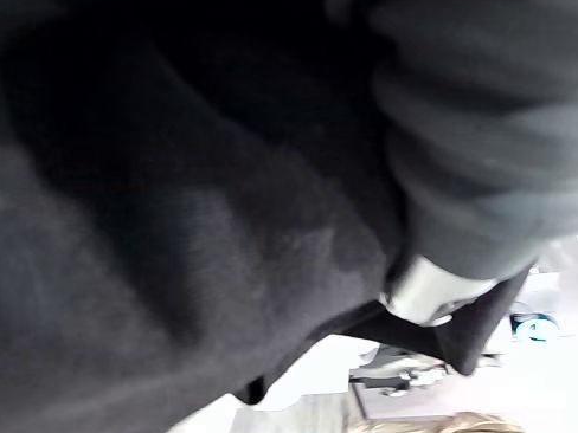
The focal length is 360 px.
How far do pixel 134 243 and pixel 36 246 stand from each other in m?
0.022

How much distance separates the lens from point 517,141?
6.1 centimetres

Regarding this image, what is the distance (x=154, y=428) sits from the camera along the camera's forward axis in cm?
11.7

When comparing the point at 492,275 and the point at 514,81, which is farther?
the point at 492,275

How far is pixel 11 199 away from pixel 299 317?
71mm

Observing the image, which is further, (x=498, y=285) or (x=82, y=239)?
(x=498, y=285)

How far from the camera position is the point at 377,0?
62mm

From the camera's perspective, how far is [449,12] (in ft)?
0.180

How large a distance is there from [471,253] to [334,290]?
0.113 feet

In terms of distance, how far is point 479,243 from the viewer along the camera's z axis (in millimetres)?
80

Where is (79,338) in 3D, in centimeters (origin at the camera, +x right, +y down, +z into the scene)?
(-5.0, 2.9, 8.8)

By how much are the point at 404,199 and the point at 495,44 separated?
41mm

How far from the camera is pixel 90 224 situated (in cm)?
8.9

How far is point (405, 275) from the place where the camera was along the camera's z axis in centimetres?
9.5

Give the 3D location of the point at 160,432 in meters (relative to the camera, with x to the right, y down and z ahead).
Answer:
(-0.043, 0.072, 0.120)

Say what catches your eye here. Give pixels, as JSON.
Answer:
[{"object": "black cloth", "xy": [158, 192]}]

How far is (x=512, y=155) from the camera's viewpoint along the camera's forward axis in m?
0.063

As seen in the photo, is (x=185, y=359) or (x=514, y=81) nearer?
(x=514, y=81)
